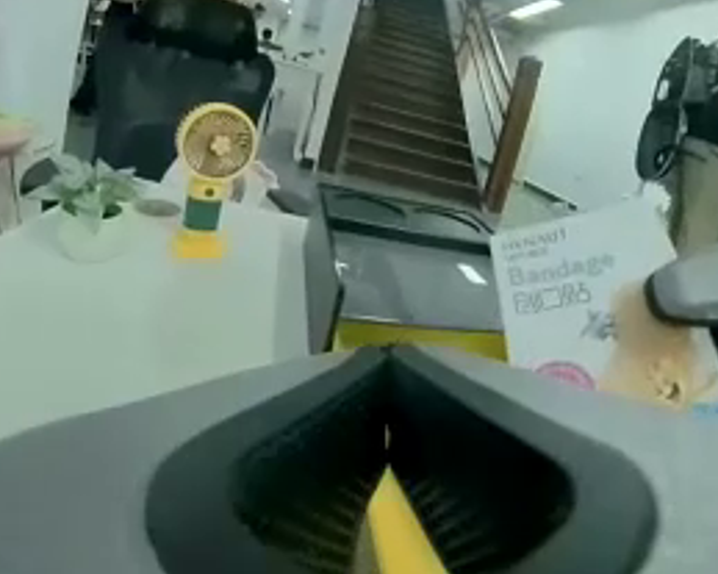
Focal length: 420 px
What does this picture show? A gripper's view of a white table with a small potted plant, a handheld fan, a grey and yellow container and a white package, with an office chair and a staircase behind.
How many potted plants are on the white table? There is one potted plant on the white table.
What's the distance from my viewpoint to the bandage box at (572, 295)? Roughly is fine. 19 cm.
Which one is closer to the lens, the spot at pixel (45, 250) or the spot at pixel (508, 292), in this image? The spot at pixel (508, 292).
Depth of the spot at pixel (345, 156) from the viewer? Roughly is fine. 317 cm.
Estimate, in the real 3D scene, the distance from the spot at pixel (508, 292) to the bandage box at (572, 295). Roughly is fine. 3 cm.
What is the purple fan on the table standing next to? The fan is yellow and green rather than purple, and it stands next to a potted plant.
